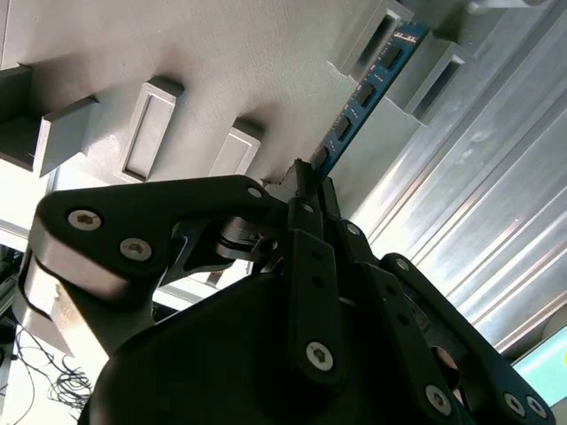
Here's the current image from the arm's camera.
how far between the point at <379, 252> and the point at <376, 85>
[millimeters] 133 millimeters
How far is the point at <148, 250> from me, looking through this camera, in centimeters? 7.8 centimeters, roughly.
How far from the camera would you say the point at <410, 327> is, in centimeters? It's roughly 8.5 centimeters from the lens.
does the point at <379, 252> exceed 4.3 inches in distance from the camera yes
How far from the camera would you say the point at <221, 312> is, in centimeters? It's roughly 7.4 centimeters from the lens.
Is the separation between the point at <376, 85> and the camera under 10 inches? yes
